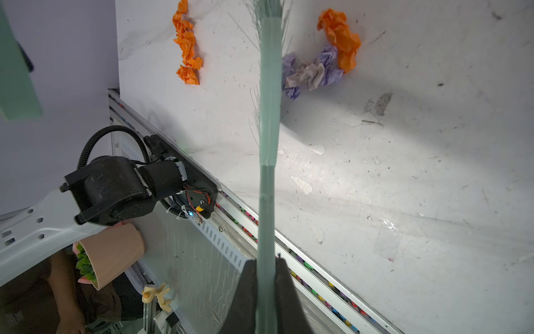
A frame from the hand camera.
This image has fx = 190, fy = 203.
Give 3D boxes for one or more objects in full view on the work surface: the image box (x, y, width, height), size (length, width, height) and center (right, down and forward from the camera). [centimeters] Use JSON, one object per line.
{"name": "orange crumpled paper", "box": [317, 8, 44, 65], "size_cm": [4.6, 2.1, 2.3], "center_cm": [6.5, -10.2, 16.0]}
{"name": "purple crumpled paper", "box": [316, 44, 28, 42], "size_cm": [2.9, 1.7, 2.4], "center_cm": [5.9, -8.6, 16.9]}

